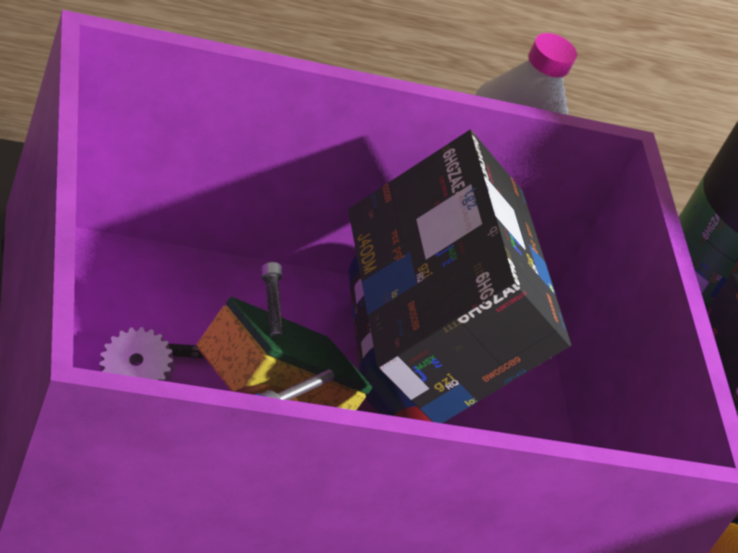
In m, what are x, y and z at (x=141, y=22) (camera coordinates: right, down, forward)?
(-0.197, -0.220, 1.663)

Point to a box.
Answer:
[455, 280]

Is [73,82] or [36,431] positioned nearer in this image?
[36,431]

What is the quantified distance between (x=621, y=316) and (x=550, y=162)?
4.48 inches

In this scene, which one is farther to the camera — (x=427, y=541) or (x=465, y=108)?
(x=465, y=108)

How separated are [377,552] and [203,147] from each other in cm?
30.7

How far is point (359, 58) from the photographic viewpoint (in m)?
1.72

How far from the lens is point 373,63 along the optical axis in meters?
1.72

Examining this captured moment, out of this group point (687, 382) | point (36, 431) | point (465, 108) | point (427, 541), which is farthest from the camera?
point (465, 108)

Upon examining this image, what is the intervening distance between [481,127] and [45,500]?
39.8 cm

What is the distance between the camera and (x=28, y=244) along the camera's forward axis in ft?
3.72

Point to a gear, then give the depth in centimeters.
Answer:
(138, 352), 119.1 centimeters

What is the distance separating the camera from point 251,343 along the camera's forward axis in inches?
45.39

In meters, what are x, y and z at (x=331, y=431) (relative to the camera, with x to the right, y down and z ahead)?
(-0.020, 0.081, 1.008)

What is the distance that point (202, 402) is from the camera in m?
0.98

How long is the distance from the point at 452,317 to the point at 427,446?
10.2 centimetres

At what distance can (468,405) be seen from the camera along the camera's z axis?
1.14 m

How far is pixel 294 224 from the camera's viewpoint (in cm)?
130.1

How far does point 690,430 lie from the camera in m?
1.14
